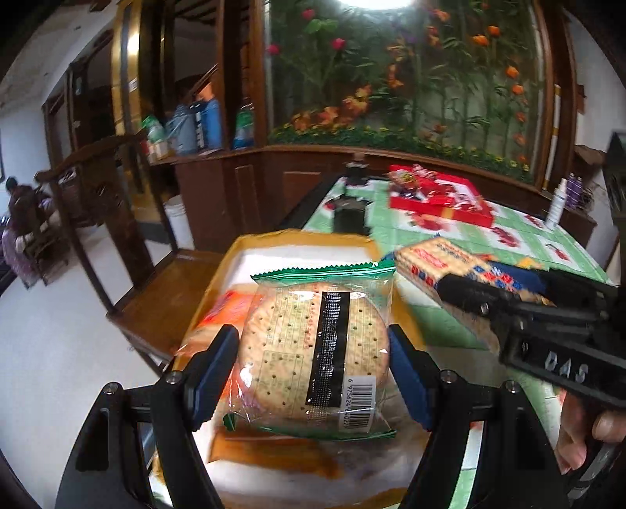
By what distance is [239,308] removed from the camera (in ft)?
0.671

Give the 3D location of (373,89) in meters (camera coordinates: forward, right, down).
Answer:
(1.032, 0.343, -0.953)

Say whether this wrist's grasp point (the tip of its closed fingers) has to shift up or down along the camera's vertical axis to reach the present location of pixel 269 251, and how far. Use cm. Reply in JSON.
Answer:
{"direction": "up", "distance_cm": 5.1}

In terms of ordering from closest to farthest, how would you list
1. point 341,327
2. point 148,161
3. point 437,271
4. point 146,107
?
point 341,327 → point 437,271 → point 148,161 → point 146,107

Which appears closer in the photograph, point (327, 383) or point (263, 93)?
point (327, 383)

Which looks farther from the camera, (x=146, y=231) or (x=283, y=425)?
(x=146, y=231)

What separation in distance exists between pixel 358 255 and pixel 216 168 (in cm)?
129.0

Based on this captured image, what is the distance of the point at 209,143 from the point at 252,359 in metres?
1.694

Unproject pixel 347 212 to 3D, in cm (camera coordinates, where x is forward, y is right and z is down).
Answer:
(37.3, 5.8, -8.1)

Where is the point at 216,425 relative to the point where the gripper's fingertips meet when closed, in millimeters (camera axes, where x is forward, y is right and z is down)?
(10, -70, 86)

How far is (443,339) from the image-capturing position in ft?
0.757

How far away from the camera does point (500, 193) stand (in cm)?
106.6

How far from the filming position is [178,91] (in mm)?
1418

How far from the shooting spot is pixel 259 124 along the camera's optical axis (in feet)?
4.118

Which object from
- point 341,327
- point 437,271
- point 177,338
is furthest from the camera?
point 177,338

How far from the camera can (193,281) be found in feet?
2.369

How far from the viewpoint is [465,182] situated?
0.614m

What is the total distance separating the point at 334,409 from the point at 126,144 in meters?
0.903

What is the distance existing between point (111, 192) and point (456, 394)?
2.870 ft

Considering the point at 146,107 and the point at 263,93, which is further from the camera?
the point at 146,107

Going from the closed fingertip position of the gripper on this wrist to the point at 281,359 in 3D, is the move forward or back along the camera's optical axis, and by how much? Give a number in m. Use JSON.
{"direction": "back", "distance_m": 0.023}

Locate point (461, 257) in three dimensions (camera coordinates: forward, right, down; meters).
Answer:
(0.158, 0.115, -0.004)

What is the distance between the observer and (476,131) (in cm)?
101.5

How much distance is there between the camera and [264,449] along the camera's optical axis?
0.128m

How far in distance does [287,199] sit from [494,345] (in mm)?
1488

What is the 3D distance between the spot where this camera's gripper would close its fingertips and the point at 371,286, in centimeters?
4.0

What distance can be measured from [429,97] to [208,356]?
149.7 centimetres
